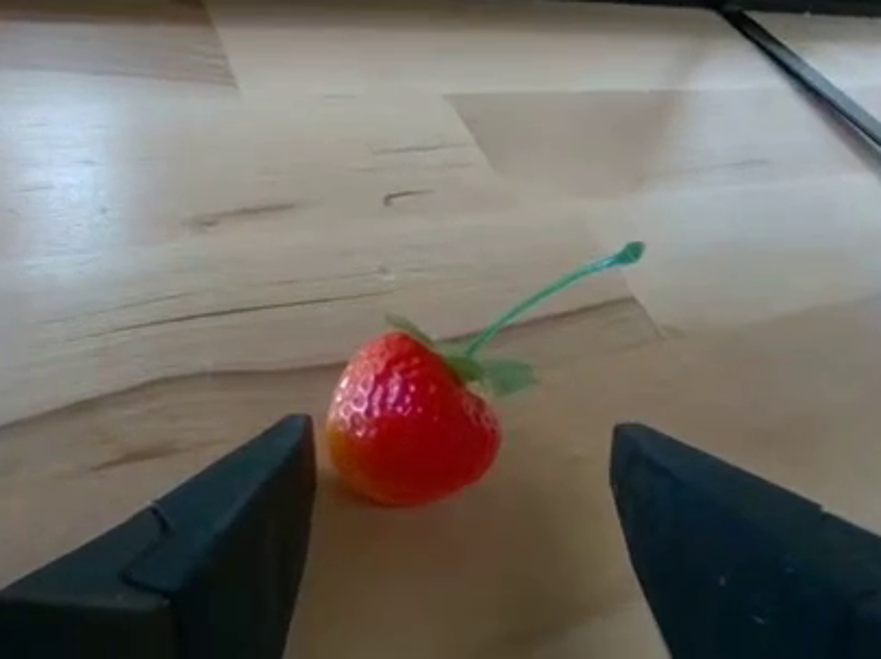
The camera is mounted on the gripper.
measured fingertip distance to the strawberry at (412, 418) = 0.6 in.
